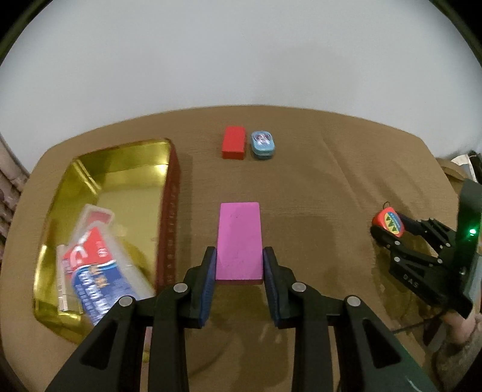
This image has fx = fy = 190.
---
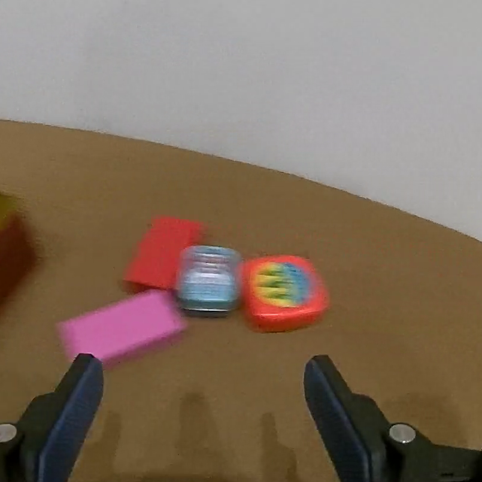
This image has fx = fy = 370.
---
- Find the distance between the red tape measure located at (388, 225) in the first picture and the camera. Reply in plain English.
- The scene depth at the red tape measure located at (388, 225) in the first picture is 7.0 inches.
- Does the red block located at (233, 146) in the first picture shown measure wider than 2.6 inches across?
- No
